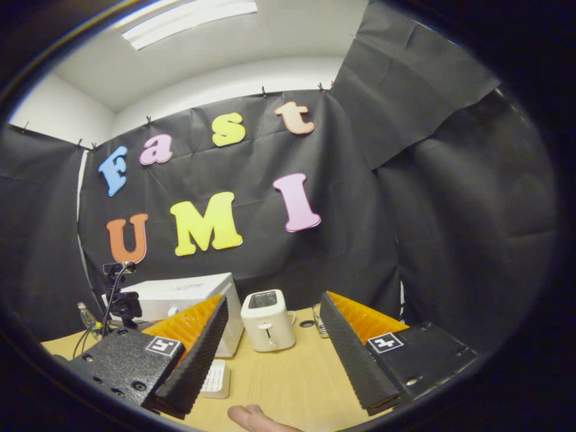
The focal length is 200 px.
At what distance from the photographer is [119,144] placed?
32.33 inches

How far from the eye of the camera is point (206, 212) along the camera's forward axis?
0.893 m

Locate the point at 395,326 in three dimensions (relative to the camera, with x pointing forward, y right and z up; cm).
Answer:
(8.6, 6.9, -7.5)

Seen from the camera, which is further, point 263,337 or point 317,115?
point 317,115

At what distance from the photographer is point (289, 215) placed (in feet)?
2.939

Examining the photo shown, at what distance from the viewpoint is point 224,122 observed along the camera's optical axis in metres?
0.995

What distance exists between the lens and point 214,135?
0.974 meters

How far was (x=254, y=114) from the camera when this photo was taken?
1014 mm

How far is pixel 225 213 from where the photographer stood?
2.951 feet

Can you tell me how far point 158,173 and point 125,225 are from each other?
1.267ft

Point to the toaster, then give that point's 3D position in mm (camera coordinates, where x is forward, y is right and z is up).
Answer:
(269, 330), at (421, -40, -338)

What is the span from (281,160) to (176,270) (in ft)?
2.729

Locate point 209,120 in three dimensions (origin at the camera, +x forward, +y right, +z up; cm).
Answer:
(99.1, -46.8, 67.6)

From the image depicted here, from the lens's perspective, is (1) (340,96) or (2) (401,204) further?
(1) (340,96)

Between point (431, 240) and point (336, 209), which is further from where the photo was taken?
point (336, 209)

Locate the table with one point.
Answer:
[287,384]

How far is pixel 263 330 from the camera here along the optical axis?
42.1 centimetres

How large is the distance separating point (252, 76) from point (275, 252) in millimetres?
1616

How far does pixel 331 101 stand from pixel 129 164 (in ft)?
4.485
